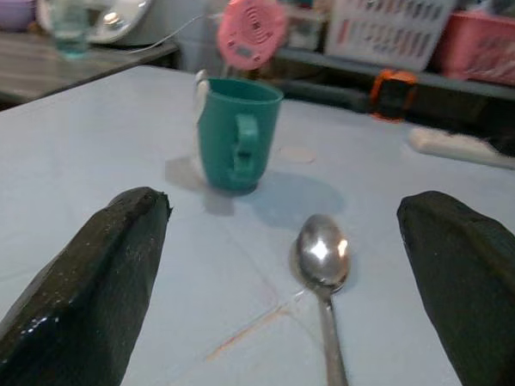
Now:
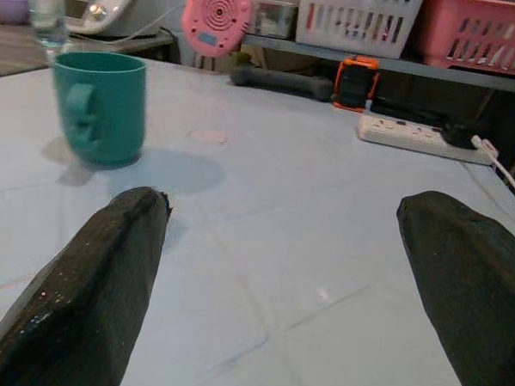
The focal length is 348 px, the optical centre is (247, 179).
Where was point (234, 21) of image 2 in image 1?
[269, 35]
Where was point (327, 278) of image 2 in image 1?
hidden
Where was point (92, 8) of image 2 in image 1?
[108, 17]
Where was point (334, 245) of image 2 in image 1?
hidden
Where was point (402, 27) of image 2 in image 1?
[429, 43]
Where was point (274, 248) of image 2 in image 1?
hidden
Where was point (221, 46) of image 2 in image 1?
[256, 59]
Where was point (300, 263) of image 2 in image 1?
hidden
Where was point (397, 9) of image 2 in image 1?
[425, 27]
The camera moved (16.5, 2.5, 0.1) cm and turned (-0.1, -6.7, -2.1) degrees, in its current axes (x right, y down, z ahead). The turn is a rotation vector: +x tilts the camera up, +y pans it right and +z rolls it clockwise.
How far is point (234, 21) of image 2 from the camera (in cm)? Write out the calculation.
Match in image 1: (269, 35)
Lens distortion: small
Without the rotation = (269, 35) rotated by (0.1, 6.7, 2.1) degrees = (316, 34)
Parallax in x = 316 − 234 = 82 px
Pixels from centre = 316 − 247 = 69 px
Depth = (focal length × move right − pixels from centre × move ahead) ÷ parallax = (348 × 16.5 − 69 × 0.1) ÷ 82 = (5742 − 6.9) ÷ 82 = 5735.1 ÷ 82 = 69.9 cm
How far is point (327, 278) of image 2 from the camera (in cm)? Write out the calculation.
Match in image 1: hidden, so can't triangulate
Depth by eye ≈ 24.7 cm
